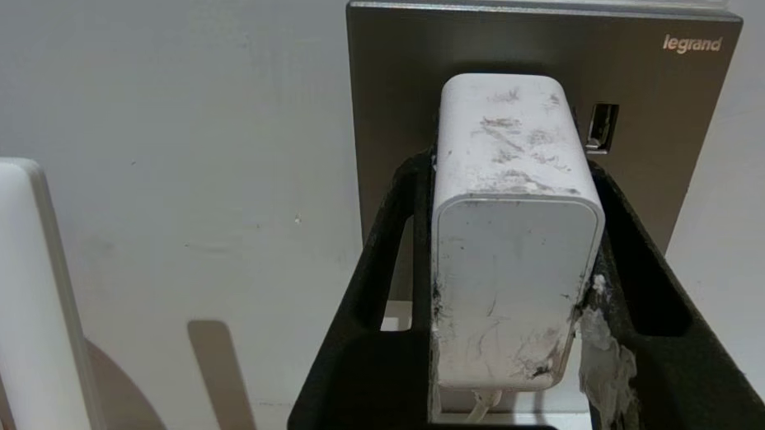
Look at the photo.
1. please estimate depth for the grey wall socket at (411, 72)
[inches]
4.8 in
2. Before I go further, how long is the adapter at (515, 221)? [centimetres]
7.0 cm
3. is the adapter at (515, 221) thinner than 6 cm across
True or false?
true
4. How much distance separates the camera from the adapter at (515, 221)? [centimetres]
9.6 cm
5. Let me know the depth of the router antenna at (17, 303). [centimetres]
9.2 cm
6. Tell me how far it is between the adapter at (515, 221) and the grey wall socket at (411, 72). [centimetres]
4.7 cm
